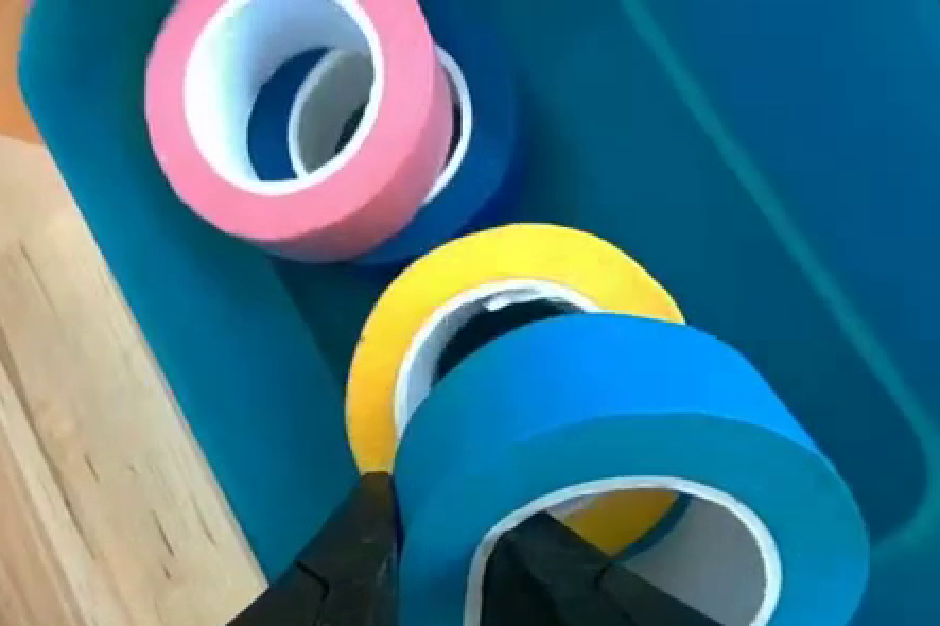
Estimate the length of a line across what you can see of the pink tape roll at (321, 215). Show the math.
Physical size ≈ 5.7 cm
Edge pixels: (149, 131), (448, 131)
Apparent size = 448 - 149 = 299 px
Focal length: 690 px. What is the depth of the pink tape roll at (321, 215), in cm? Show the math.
Depth = focal length × physical size / apparent size = 690 × 5.7 / 299 = 13.2 cm
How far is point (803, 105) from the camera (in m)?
0.149
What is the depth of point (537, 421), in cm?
7.5
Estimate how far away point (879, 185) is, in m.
0.145
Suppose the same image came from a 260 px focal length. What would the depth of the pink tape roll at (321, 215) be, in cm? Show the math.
Depth = focal length × physical size / apparent size = 260 × 5.7 / 299 = 5.0 cm
